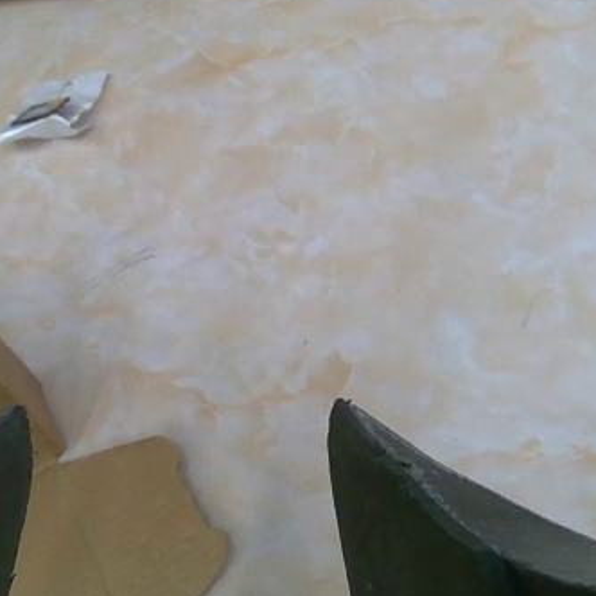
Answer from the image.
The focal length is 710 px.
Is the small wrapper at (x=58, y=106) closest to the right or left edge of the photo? left
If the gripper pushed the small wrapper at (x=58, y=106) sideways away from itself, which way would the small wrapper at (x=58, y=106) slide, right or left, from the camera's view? left
